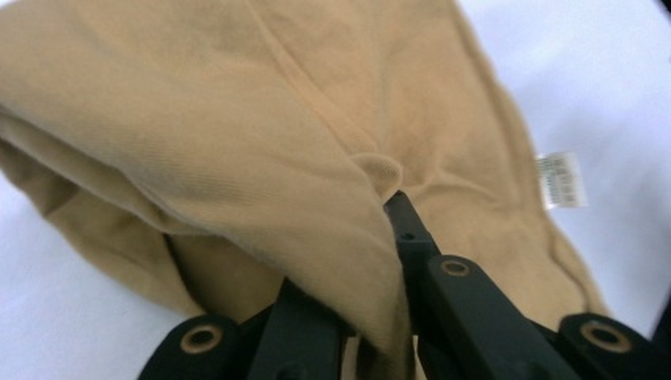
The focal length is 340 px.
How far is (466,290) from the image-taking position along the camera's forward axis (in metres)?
0.06

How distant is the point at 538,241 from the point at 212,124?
15.4cm

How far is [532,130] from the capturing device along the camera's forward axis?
8.20 inches

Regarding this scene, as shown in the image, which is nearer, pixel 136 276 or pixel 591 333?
pixel 591 333

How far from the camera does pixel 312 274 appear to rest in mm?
65

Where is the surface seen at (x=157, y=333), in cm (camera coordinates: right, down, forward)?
(-5.2, 4.1, 9.9)

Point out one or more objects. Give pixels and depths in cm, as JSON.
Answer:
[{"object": "tan cloth", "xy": [238, 143], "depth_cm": 7.3}, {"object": "little white tag", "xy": [562, 181], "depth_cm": 14.5}]

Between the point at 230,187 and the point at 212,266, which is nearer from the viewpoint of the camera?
the point at 230,187

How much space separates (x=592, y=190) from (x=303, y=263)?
22.7cm

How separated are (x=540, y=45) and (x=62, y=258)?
11.26 inches

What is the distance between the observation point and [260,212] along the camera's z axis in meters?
0.07

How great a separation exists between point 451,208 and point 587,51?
8.42 inches

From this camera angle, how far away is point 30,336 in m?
0.10

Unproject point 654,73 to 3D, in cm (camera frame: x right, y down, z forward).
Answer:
(26.2, -9.6, 28.1)

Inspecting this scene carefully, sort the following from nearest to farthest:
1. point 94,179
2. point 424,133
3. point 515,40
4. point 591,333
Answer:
point 591,333 → point 94,179 → point 424,133 → point 515,40

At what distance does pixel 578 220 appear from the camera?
204mm

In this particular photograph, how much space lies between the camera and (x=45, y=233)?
0.10 metres

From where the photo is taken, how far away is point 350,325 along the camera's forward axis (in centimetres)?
6.6
